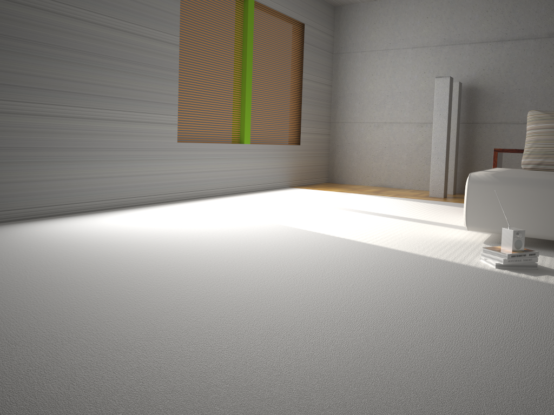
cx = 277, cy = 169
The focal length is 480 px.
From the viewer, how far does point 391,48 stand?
7.97 metres

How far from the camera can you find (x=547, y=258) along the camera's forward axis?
124 inches

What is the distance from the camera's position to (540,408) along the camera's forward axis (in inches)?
52.0

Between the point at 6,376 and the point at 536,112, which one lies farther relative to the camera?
the point at 536,112

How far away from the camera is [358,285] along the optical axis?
7.94 feet

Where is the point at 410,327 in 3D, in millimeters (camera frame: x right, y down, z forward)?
(525, 622, 1876)

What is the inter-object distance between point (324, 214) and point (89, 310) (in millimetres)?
3113

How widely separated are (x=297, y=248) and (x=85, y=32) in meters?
2.77

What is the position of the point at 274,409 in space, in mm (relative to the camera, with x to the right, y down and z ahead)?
(-6, 639, 1272)

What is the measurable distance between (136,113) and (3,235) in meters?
1.90

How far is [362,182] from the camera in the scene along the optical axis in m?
8.32

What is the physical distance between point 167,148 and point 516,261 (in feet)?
11.9

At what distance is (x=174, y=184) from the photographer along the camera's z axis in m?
5.35

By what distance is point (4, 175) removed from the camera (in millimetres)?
3757

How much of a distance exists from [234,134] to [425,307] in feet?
14.9

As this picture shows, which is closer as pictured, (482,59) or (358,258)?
(358,258)

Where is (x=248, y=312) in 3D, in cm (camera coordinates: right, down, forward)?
(-12, 59, 199)

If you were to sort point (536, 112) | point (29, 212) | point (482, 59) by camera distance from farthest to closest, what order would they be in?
point (482, 59), point (536, 112), point (29, 212)

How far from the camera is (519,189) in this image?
343cm

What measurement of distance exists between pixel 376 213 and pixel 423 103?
11.3 feet

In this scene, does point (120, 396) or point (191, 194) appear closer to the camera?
point (120, 396)

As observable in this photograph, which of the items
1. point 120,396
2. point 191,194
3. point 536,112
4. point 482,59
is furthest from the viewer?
point 482,59

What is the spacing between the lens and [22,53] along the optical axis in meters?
3.82
